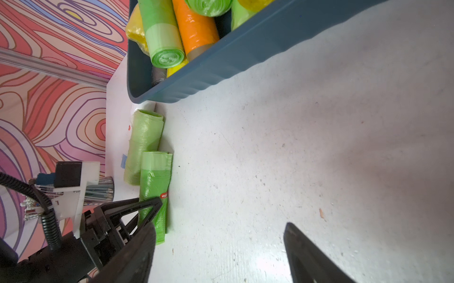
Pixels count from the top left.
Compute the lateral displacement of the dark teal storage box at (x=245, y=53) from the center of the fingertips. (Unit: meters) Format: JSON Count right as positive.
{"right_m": 0.022}
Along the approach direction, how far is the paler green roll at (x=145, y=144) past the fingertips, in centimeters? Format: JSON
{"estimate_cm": 19.2}
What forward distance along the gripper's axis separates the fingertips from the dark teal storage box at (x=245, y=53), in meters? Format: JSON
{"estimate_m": 0.097}
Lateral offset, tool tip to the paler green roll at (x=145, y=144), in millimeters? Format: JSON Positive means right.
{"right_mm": -136}
